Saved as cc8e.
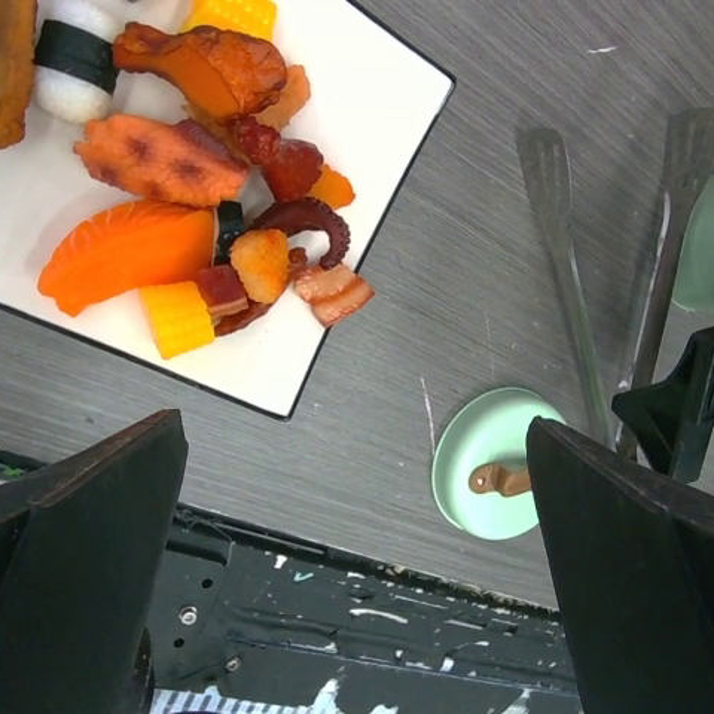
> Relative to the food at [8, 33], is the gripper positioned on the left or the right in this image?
Right
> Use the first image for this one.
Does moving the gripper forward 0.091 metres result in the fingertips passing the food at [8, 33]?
No
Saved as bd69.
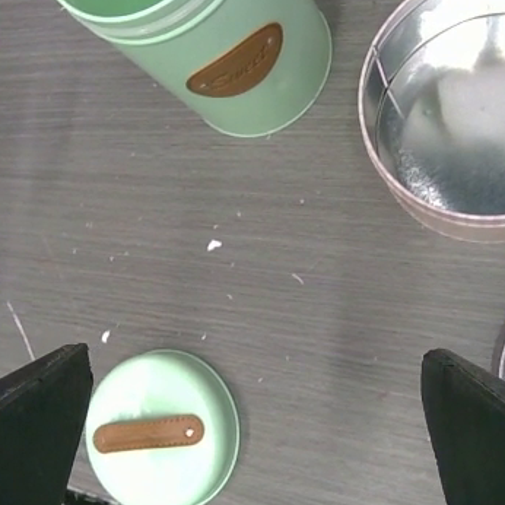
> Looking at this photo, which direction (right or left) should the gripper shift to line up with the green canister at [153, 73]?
Left
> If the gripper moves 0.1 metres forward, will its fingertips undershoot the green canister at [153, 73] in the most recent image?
Yes
